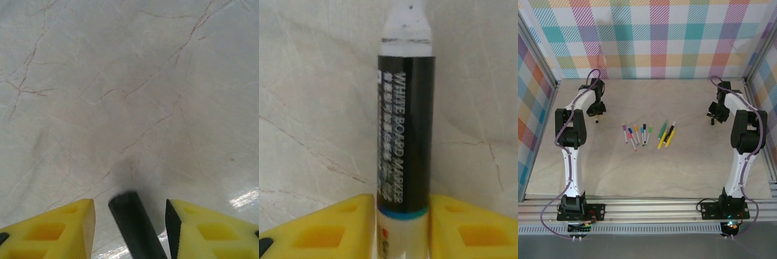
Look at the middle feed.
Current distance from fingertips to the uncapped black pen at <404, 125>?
About 0.038 m straight-line.

